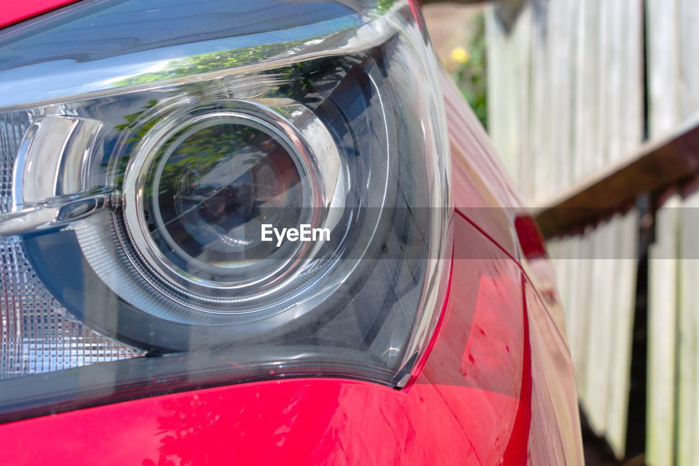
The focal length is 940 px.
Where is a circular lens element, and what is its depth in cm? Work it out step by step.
Location: (219, 202)
Endpoints: (209, 112), (229, 296)
Size in pixels = √((229 - 209)² + (296 - 112)²) = 185 px
Real size ≈ 8.3 cm
Distance from the camera = focal length × real size / size in pixels = 940 × 8.3 / 185 = 42.2 cm
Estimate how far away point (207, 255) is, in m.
0.423
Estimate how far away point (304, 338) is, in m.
0.422
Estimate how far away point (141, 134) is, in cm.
40.6
